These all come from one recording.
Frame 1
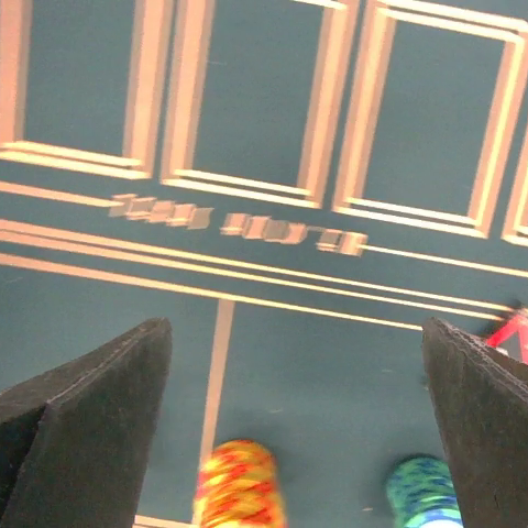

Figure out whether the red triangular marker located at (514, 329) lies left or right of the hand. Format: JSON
{"value": "right"}
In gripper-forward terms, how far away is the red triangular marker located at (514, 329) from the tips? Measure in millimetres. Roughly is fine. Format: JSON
{"value_mm": 73}
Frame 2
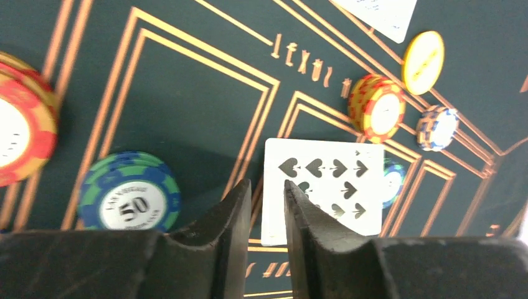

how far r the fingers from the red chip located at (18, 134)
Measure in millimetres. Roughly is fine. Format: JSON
{"value_mm": 106}
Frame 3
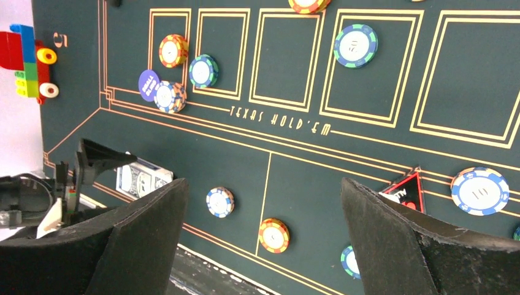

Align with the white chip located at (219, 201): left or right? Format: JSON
{"value": "left"}
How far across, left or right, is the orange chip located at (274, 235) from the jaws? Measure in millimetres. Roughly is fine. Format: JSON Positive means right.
{"right_mm": 14}
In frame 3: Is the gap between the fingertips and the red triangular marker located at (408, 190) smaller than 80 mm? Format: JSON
{"value": false}
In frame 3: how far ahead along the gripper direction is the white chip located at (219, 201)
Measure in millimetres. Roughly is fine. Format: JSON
{"value_mm": 115}
